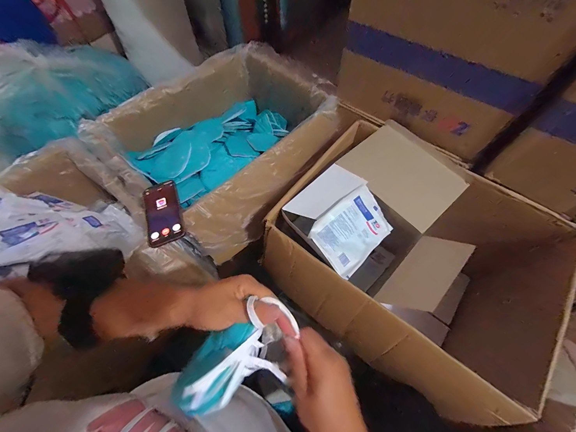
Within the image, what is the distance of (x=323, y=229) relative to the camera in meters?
0.51

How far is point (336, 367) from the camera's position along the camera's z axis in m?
0.26

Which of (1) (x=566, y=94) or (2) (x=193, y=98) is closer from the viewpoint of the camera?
(1) (x=566, y=94)

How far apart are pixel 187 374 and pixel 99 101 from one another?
133.2 cm

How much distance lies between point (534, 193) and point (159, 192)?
841mm

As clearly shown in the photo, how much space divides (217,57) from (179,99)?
0.676ft

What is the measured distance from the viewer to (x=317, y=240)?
1.608ft

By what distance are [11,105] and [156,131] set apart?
74.4 cm

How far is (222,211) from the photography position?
598 mm

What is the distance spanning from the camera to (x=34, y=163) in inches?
24.24

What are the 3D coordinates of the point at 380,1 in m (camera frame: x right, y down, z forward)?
(0.200, -0.462, 0.533)

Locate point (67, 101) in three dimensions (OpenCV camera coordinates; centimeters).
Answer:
(-95.3, -49.2, 106.6)

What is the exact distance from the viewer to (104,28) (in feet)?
4.80

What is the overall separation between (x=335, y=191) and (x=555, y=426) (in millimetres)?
522

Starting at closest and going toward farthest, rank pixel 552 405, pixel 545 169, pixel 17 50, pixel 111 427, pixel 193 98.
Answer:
pixel 111 427, pixel 552 405, pixel 545 169, pixel 193 98, pixel 17 50

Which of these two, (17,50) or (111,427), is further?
(17,50)

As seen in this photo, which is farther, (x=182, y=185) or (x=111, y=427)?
(x=182, y=185)

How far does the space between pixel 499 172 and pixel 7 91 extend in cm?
181.6

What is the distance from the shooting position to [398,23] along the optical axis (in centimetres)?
55.4

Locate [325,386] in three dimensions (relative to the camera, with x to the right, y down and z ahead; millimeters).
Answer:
(38, 173, 250)

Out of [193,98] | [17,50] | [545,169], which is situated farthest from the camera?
[17,50]

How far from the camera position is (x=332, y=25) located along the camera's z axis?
106.4 centimetres

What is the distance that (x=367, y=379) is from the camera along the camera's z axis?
1.686ft
